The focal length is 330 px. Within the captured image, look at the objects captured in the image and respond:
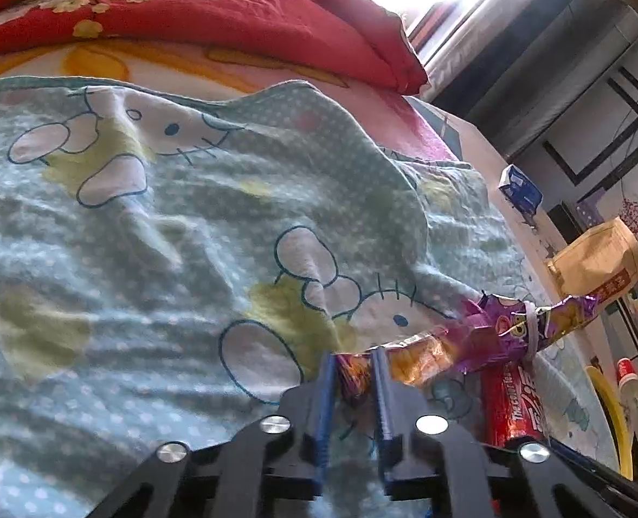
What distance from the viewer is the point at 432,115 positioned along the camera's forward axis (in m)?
0.989

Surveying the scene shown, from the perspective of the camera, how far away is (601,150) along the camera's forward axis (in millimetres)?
1553

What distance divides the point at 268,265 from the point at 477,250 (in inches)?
7.06

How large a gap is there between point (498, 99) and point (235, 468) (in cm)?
233.7

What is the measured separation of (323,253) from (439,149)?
26.8 cm

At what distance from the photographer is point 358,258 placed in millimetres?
167

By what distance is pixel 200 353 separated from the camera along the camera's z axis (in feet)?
0.336

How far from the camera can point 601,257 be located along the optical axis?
1.879 feet

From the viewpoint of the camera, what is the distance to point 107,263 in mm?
103

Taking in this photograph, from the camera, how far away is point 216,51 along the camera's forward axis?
244 mm

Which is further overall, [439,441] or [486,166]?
[486,166]

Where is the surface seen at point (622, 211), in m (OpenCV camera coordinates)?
(1.847, -0.344, 1.406)

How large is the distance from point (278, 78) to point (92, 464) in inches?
11.58

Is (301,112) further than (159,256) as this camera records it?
Yes

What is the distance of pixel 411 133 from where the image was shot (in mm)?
334

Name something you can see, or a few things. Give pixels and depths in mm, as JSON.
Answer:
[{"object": "brown paper bag", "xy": [596, 261], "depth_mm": 584}, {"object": "small blue box", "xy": [520, 188], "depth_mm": 864}, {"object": "cat-print sheet", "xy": [133, 242], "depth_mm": 110}]

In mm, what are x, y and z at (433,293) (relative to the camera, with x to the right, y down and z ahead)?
(61, 18, 169)

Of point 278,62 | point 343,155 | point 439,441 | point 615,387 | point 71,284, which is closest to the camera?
point 439,441
